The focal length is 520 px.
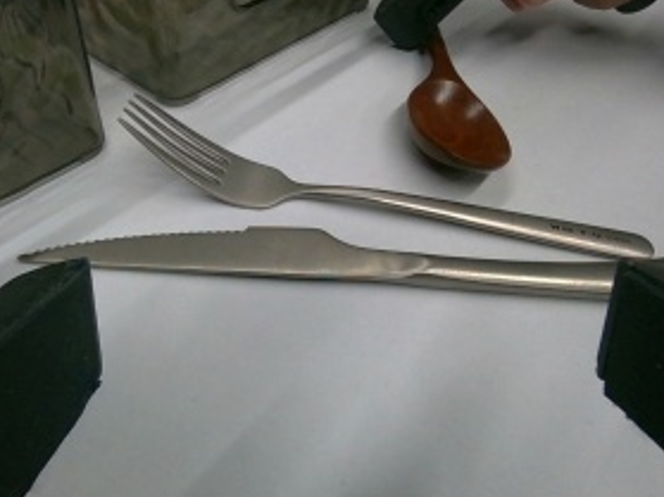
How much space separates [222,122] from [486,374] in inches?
5.56

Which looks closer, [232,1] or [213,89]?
[232,1]

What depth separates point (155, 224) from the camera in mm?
174

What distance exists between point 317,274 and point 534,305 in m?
0.071

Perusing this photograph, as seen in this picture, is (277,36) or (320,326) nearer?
(320,326)

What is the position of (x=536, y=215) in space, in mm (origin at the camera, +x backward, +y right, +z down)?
(-201, 77, -13)

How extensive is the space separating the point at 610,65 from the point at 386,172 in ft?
0.544

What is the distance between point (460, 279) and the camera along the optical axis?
16.9cm

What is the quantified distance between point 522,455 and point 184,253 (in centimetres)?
11.4

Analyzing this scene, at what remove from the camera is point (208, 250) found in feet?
0.547

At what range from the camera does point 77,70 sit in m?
0.166

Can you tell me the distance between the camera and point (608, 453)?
143mm

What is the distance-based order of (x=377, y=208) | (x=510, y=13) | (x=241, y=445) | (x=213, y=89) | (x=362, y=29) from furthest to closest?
(x=510, y=13), (x=362, y=29), (x=213, y=89), (x=377, y=208), (x=241, y=445)

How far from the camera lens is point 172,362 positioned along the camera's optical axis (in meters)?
0.142

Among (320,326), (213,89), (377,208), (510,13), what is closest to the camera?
(320,326)

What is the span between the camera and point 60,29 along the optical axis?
154 mm

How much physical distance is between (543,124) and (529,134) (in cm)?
1.2

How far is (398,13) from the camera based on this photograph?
25.2 cm

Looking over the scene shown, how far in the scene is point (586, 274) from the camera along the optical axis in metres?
0.178

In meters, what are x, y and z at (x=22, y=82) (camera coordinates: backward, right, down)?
(-0.152, -0.095, -0.051)

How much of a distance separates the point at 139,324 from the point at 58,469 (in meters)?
0.043

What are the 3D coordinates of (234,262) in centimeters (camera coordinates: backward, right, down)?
(-16.5, -3.1, 0.5)

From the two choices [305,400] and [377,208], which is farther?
[377,208]
